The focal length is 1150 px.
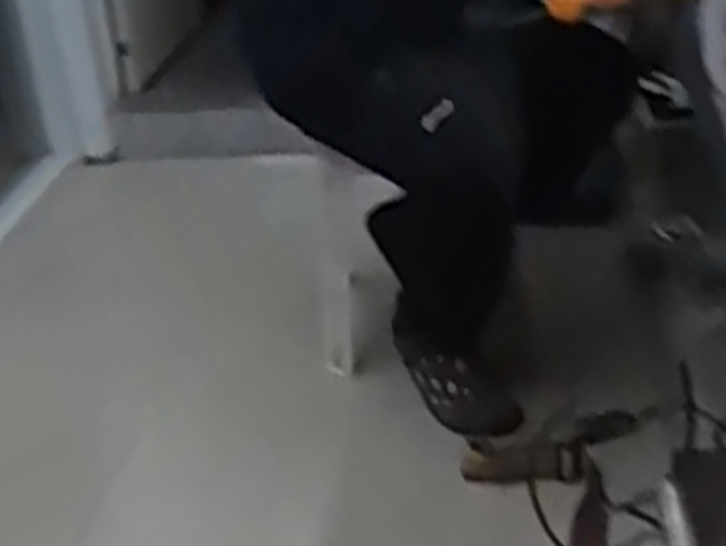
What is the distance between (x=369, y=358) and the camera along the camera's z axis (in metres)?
2.219

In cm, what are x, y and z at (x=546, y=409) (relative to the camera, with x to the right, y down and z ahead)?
(29.2, 21.8, 187.5)

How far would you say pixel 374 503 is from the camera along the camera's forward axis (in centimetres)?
165.1

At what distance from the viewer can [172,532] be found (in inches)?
69.31

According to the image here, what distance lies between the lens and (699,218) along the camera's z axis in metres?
2.240

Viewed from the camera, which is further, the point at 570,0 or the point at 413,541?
the point at 413,541

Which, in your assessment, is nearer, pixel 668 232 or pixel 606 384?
pixel 606 384

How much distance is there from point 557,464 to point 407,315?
0.392 meters

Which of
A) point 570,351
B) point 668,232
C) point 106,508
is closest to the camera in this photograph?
point 106,508

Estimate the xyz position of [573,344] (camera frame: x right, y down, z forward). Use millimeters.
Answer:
(345, 116, 1922)

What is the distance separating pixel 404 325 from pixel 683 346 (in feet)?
1.507

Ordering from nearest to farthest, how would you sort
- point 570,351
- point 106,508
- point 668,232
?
1. point 106,508
2. point 570,351
3. point 668,232

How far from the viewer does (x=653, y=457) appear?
1788 millimetres

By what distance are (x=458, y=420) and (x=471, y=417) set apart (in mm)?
35

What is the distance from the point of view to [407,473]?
1643mm

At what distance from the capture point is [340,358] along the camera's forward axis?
7.016ft

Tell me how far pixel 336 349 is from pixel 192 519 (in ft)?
1.606

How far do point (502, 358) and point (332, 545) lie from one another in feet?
1.576

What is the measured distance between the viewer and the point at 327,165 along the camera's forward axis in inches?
79.36

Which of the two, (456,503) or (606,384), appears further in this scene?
(606,384)

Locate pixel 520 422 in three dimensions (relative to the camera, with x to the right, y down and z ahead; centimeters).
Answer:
(25.4, 24.1, 189.7)

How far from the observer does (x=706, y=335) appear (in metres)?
1.900

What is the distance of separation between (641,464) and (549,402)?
0.573 feet
